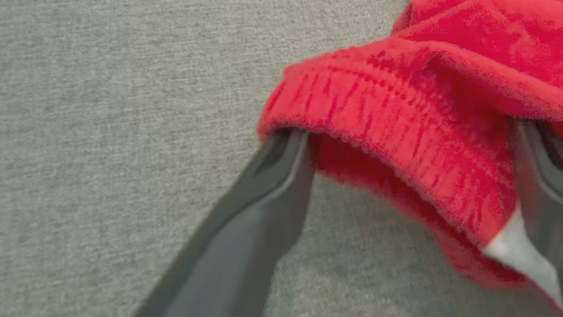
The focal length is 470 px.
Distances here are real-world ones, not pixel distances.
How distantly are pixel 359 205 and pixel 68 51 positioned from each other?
10.6cm

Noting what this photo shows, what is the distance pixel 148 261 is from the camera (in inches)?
5.13

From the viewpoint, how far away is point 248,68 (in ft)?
0.53

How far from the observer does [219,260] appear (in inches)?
2.94

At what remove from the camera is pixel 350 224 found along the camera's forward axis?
0.441 feet

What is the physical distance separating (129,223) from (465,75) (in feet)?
0.31

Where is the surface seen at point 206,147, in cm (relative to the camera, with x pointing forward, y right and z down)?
(14.7, -2.1, -0.4)

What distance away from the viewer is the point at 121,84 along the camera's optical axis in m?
0.16

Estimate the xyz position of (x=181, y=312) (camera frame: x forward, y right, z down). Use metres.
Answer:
(0.070, -0.013, 0.020)

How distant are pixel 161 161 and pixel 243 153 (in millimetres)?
22

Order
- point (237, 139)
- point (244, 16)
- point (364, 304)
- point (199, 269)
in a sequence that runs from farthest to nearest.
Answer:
point (244, 16), point (237, 139), point (364, 304), point (199, 269)

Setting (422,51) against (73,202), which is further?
(73,202)

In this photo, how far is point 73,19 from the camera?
0.569 ft

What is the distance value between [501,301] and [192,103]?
0.354ft

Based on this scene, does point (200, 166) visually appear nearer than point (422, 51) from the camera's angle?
No

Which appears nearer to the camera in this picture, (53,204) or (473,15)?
(473,15)

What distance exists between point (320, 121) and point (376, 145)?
0.040 ft

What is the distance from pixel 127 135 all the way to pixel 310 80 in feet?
0.23

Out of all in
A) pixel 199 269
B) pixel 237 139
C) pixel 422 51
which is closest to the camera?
pixel 199 269

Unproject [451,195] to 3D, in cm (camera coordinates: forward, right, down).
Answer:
(9.6, 3.6, 0.8)

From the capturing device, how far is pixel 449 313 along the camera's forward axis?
123 mm

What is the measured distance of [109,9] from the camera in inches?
6.97

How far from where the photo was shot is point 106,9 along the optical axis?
0.18 meters
